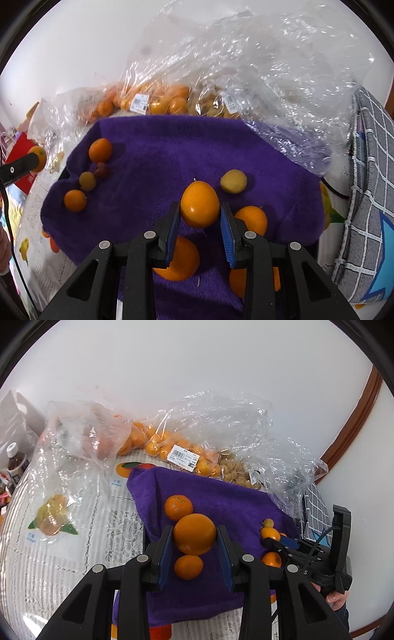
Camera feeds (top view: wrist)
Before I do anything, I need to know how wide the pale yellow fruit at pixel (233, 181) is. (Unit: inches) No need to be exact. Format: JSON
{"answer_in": 1}

